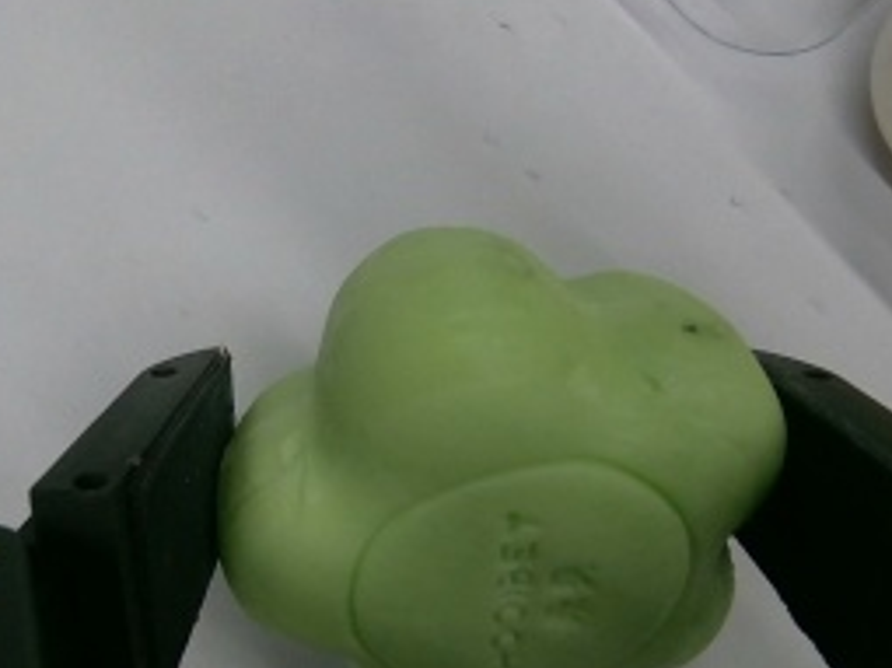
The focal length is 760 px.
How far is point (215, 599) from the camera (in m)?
0.123
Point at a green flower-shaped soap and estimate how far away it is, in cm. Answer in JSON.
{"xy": [498, 480], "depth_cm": 7.0}
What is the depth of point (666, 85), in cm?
14.1
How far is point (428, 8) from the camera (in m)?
0.140
